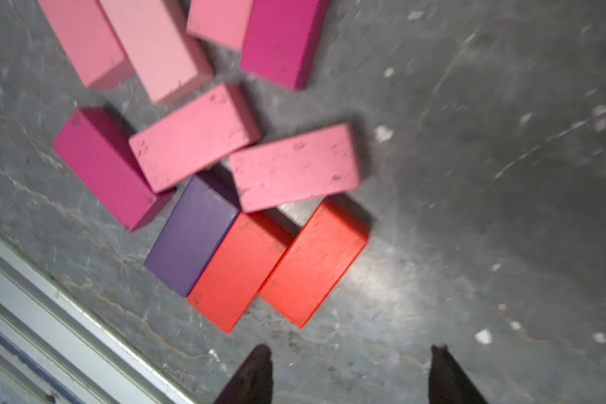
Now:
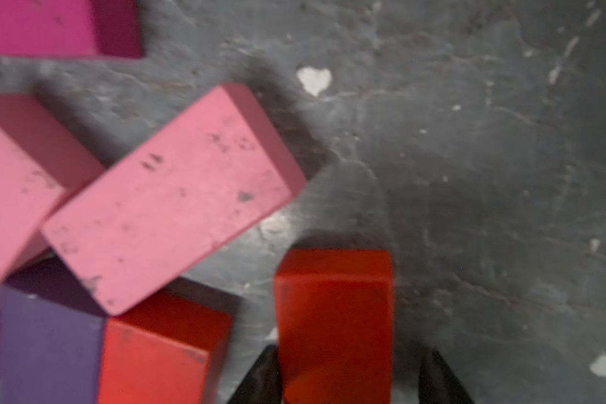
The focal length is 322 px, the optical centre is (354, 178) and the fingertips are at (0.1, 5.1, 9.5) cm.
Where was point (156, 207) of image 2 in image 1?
[291, 167]
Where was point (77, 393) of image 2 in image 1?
[206, 245]
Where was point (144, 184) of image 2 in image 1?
[290, 154]
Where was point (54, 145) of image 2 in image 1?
[245, 117]
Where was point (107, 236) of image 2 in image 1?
[261, 171]
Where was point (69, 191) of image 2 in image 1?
[249, 143]
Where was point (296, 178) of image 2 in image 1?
[360, 177]
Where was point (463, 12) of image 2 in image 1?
[464, 130]
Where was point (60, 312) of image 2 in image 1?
[217, 199]
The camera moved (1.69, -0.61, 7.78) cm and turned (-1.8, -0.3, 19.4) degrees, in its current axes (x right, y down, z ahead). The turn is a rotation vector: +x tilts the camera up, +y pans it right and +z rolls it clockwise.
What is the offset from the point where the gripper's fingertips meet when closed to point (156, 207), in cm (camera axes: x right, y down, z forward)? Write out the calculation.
In image 1: (291, 167)
Lens distortion: small
Corrected for the turn = (291, 167) rotated by (1.8, 0.3, -19.4) degrees = (291, 178)
Disparity in x = 291 - 156 = 135 px
Pixels from centre = 291 - 354 = -63 px
Depth = (focal length * move right - pixels from centre * move ahead) / disparity = (322 * 1.69 - (-63) * 7.78) / 135 = (544.18 - (-490.14)) / 135 = 1034.32 / 135 = 7.7 cm
Right of the camera = (x - centre x) * depth / focal length = (156 - 354) * 7.7 / 322 = -4.7 cm
Down from the camera = (y - centre y) * depth / focal length = (207 - 178) * 7.7 / 322 = 0.7 cm
Offset = (right, down, depth) - fingertips = (-4.7, 0.7, 7.7) - (0.1, 5.1, 9.5) = (-4.8, -4.4, -1.8) cm
Between the fingers? no
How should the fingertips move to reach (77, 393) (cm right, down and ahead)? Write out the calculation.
In image 1: (206, 245)
Lens distortion: small
Corrected for the turn = (206, 245) rotated by (1.8, 0.3, -19.4) degrees = (238, 279)
Disparity in x = 238 - 77 = 161 px
Pixels from centre = 238 - 354 = -116 px
Depth = (focal length * move right - pixels from centre * move ahead) / disparity = (322 * 1.69 - (-116) * 7.78) / 161 = (544.18 - (-902.48)) / 161 = 1446.66 / 161 = 9.0 cm
Right of the camera ≈ -7.8 cm
Down from the camera ≈ 5.6 cm
Offset = (right, down, depth) - fingertips = (-7.8, 5.6, 9.0) - (0.1, 5.1, 9.5) = (-7.9, 0.5, -0.5) cm
Between the fingers? no
